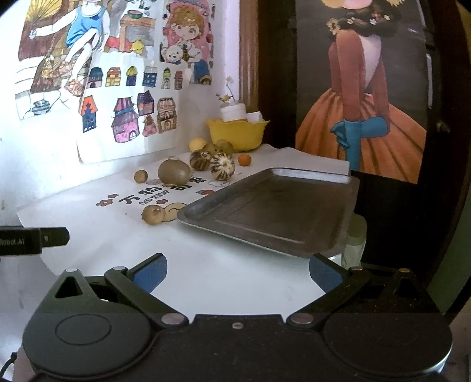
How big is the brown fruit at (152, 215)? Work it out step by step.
Physical size ≈ 2.7 cm
Endpoints: (148, 224), (158, 205)
Size in the image = sqrt((158 - 148)^2 + (224 - 205)^2) = 21 px
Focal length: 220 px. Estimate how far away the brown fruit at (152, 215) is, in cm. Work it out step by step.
Distance = focal length * physical size / size in the image = 220 * 2.7 / 21 = 28.3 cm
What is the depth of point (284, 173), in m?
0.472
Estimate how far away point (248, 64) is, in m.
0.701
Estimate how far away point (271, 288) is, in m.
0.174
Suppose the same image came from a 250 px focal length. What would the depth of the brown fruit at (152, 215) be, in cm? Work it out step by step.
Distance = focal length * physical size / size in the image = 250 * 2.7 / 21 = 32.1 cm
